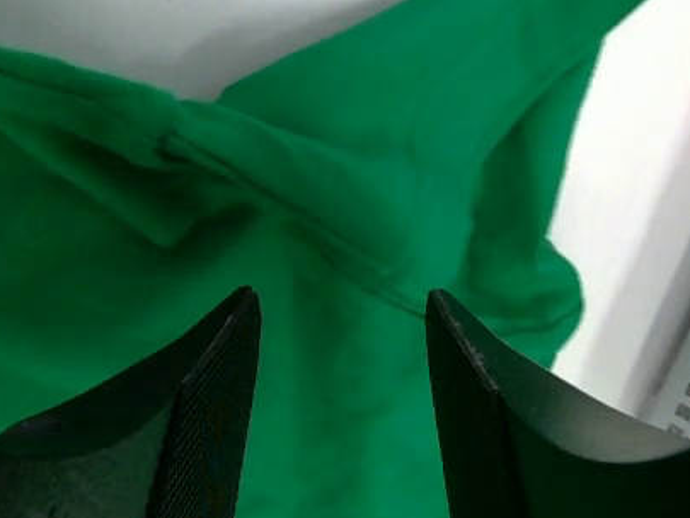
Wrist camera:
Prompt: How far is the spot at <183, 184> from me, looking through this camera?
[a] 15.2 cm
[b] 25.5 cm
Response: a

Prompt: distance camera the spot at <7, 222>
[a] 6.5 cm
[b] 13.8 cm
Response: b

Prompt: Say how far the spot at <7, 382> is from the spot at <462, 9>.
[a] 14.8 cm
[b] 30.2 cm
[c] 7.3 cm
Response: a

